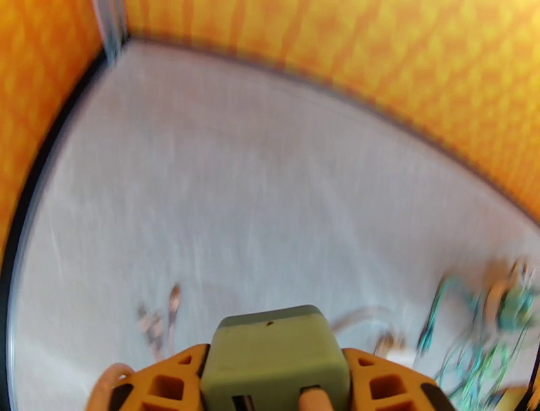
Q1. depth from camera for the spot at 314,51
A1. The depth is 13.4 inches.

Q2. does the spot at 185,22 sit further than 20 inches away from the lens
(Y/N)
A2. N

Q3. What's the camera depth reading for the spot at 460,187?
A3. Approximately 16.1 inches.

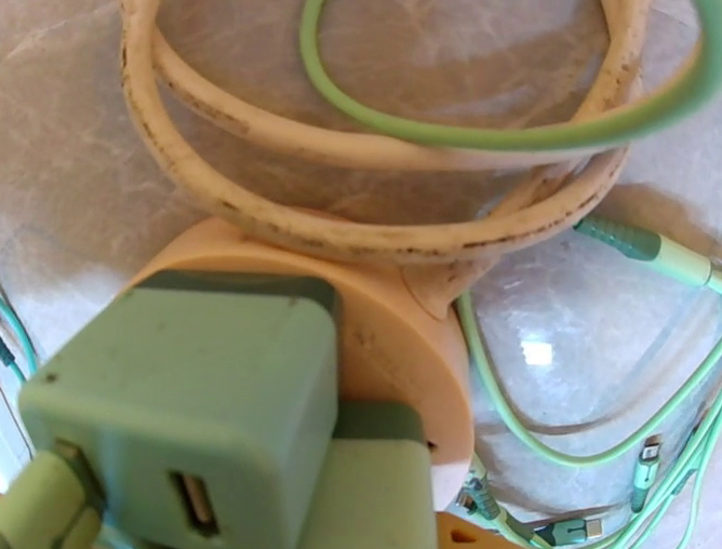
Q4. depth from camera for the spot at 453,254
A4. The depth is 3.2 inches.

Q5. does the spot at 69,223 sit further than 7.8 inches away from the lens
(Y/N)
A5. N

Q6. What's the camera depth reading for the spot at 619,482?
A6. Approximately 5.4 inches.

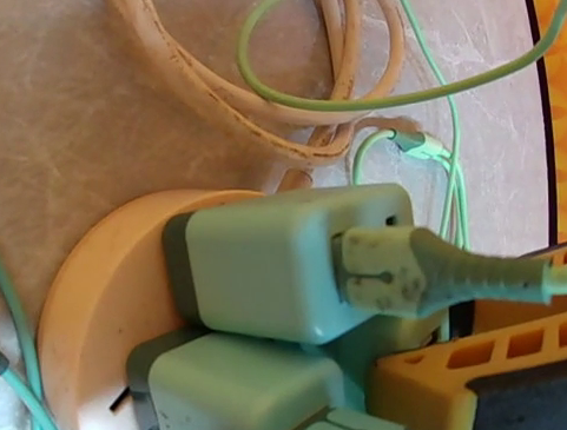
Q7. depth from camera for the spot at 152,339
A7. The depth is 4.4 inches.

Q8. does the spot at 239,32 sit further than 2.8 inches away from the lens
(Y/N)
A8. Y

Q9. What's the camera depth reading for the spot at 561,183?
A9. Approximately 20.5 inches.

